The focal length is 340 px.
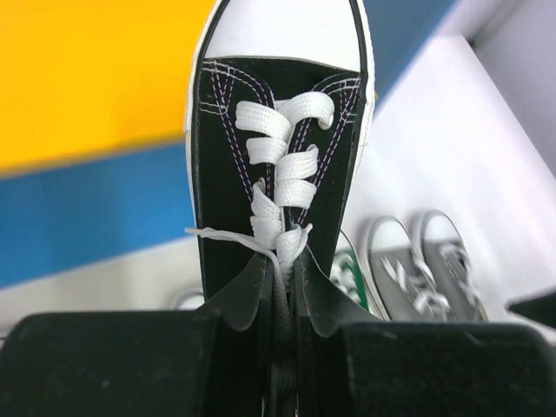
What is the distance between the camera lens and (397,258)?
1.649ft

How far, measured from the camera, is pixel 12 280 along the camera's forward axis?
431 mm

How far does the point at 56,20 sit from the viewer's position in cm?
26.3

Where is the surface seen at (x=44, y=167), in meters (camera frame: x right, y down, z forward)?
(-0.165, -0.029, 0.233)

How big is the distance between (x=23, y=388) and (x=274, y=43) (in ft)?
0.451

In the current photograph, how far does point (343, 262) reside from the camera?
1.591ft

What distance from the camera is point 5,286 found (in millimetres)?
431

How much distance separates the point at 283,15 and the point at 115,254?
428 mm

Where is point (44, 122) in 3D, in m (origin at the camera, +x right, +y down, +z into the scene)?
(-0.165, -0.060, 0.232)

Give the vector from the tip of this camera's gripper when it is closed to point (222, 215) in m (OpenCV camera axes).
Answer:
(-0.026, -0.016, -0.006)

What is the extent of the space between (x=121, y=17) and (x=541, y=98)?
0.840 m

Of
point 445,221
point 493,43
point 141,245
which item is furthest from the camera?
point 493,43

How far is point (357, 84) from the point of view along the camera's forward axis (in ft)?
0.459

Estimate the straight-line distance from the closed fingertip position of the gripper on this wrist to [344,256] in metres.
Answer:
0.356

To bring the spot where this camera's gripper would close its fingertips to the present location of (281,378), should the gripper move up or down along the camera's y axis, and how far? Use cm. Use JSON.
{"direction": "down", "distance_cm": 3.1}

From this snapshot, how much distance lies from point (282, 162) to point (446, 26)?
83.7 centimetres

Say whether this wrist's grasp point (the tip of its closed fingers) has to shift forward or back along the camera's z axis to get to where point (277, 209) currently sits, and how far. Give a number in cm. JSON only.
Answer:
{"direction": "back", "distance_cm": 2.7}

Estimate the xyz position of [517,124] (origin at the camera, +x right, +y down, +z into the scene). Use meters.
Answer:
(0.511, -0.184, 0.730)

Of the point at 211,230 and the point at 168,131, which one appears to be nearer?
the point at 211,230

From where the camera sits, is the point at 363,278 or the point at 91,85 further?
the point at 363,278

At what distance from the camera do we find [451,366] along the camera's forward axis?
0.100 ft

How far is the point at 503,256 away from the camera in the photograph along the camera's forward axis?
59.8cm

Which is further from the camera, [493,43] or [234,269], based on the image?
[493,43]

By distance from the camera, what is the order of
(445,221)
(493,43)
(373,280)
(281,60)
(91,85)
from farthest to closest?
(493,43) > (445,221) > (373,280) > (91,85) > (281,60)

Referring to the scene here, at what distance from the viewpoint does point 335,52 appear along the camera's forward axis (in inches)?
5.44

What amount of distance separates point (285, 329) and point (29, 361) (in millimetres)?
81

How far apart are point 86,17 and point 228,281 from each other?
0.845 ft
